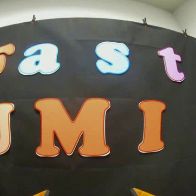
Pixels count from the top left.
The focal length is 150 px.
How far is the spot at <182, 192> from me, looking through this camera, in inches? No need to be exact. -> Estimated at 24 in.
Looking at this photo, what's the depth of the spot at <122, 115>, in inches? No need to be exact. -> Roughly 28 in.
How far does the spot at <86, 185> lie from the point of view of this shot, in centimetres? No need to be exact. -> It's roughly 58 cm from the lens.
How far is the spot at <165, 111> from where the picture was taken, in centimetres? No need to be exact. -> It's roughly 75 cm from the lens.
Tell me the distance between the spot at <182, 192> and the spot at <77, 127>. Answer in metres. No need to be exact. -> About 0.75 m.
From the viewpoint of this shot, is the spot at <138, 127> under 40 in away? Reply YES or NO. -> YES
